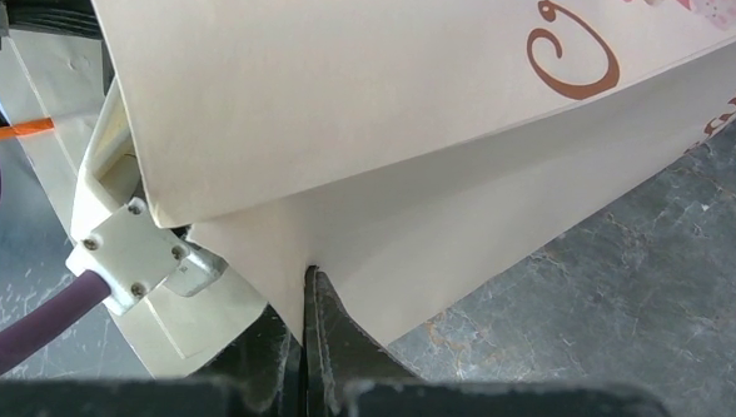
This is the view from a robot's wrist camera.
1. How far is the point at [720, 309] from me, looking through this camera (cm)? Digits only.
28.7
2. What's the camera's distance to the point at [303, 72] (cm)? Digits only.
11.7
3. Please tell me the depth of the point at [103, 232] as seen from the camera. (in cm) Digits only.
11.8
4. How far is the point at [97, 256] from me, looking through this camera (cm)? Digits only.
11.5
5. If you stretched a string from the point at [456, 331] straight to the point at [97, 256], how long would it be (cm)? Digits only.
25.5
